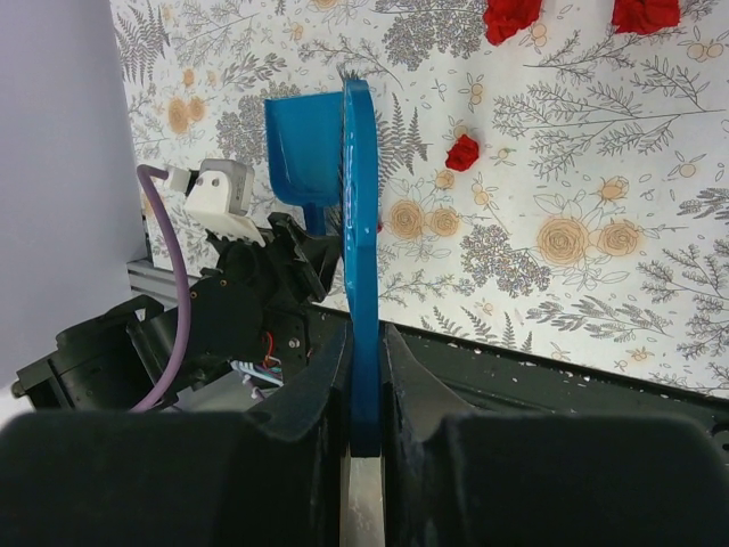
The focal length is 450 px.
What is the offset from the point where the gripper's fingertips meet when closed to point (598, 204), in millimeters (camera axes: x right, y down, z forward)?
(182, -77, 198)

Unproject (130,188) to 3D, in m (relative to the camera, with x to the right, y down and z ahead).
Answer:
(-0.398, -0.150, 0.739)

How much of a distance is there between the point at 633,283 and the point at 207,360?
12.85 inches

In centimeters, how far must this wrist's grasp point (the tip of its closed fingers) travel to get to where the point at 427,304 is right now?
31.5

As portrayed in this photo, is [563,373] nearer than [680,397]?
No

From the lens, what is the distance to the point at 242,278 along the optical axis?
382 millimetres

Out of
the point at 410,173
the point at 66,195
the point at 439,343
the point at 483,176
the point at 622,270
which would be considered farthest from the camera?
the point at 66,195

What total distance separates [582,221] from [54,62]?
0.72m

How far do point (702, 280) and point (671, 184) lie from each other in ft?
0.24

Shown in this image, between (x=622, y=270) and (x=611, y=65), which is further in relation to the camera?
(x=622, y=270)

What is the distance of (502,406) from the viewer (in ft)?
1.44

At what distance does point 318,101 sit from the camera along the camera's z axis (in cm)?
46.0

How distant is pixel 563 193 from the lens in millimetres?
359

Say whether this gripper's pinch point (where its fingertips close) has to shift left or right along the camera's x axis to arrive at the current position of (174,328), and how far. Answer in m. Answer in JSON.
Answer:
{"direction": "left", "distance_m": 0.123}

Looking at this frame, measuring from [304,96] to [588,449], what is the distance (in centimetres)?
48.7

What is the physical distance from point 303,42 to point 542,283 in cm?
33.6

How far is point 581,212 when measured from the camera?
356mm

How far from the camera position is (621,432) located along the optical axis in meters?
0.03

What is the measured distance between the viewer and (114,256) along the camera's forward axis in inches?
29.28

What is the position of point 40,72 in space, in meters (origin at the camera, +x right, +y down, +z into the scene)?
(-0.457, -0.287, 0.614)

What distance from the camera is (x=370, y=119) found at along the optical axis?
0.15 meters

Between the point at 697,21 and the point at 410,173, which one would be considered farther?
the point at 410,173

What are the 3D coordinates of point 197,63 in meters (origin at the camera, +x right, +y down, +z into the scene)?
(-0.212, -0.266, 0.547)

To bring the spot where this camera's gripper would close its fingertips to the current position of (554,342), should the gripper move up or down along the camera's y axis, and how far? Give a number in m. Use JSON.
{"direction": "down", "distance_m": 0.038}

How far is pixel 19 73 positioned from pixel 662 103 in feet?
2.47

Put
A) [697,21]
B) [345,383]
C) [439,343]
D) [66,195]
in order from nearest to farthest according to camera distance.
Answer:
[345,383] < [697,21] < [439,343] < [66,195]

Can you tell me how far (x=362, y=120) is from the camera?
152 mm
